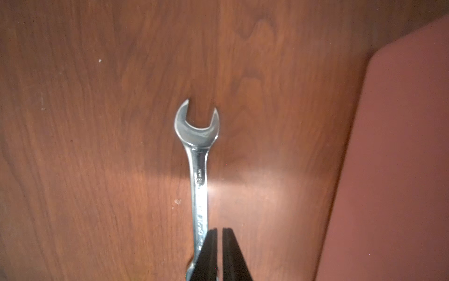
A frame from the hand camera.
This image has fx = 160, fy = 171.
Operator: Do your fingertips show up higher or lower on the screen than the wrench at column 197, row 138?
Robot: Lower.
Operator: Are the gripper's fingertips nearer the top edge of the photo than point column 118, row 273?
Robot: Yes.
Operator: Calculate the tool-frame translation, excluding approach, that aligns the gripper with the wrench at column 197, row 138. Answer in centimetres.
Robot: Left: 2.0 cm, up: 3.4 cm.
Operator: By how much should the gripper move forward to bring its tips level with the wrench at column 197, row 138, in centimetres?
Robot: 5.0 cm.
